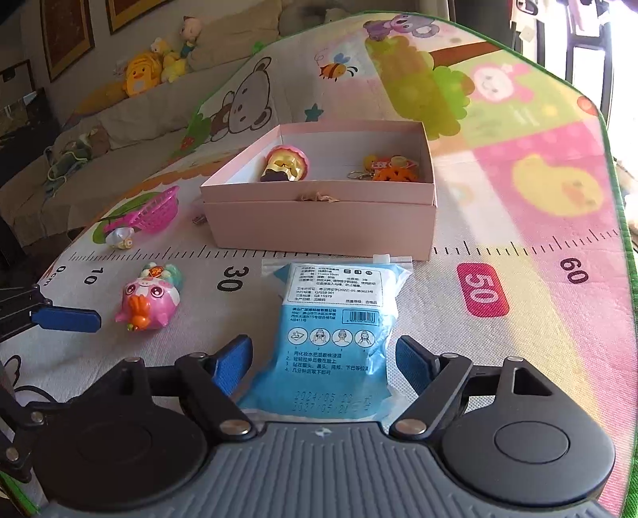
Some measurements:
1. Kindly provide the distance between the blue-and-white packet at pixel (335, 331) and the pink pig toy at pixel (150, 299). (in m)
0.150 m.
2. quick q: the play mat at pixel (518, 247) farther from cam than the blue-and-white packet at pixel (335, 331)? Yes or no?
Yes.
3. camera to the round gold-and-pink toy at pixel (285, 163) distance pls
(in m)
0.333 m.
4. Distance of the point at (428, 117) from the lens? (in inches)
16.3 in.
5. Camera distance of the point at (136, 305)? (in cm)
18.5 cm.
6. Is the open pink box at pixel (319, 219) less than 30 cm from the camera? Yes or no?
Yes.
